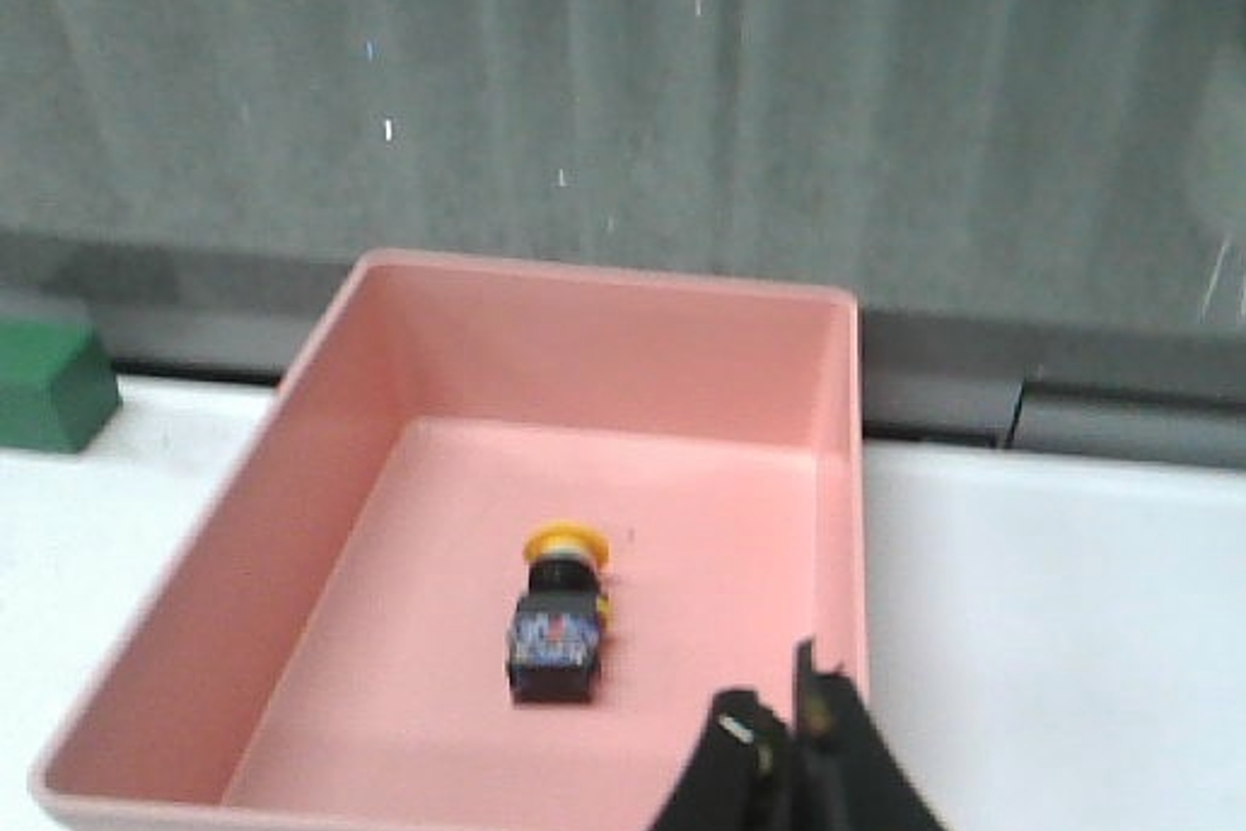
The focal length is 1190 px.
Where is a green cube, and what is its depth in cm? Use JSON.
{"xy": [56, 375], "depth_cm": 56.7}
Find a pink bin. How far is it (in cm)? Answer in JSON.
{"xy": [303, 769], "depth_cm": 46.0}
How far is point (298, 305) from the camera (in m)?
0.601
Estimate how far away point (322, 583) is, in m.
0.529
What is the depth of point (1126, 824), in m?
0.477
